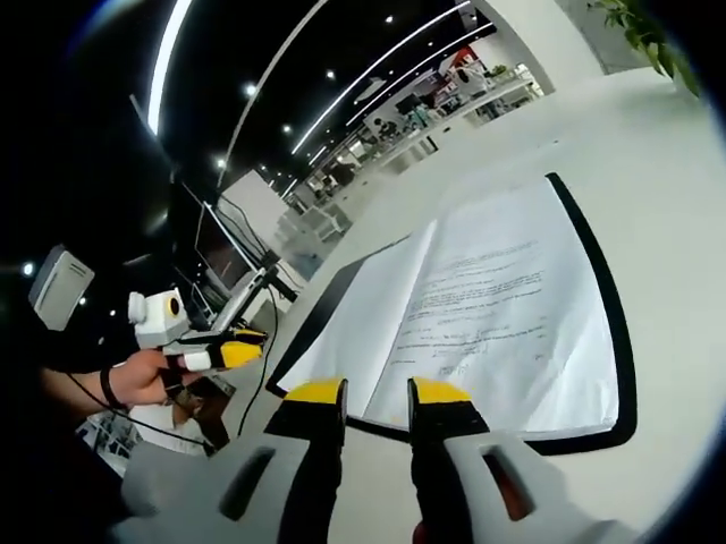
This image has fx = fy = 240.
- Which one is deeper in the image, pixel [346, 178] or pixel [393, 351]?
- Pixel [346, 178].
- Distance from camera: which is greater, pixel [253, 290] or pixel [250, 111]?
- Pixel [250, 111].
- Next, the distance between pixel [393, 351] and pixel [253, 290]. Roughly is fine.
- Roughly 0.48 m.
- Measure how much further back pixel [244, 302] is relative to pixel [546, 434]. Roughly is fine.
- Roughly 0.46 m.
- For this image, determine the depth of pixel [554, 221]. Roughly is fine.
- Roughly 0.18 m.
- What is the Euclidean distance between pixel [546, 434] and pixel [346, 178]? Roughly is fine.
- Roughly 5.20 m.
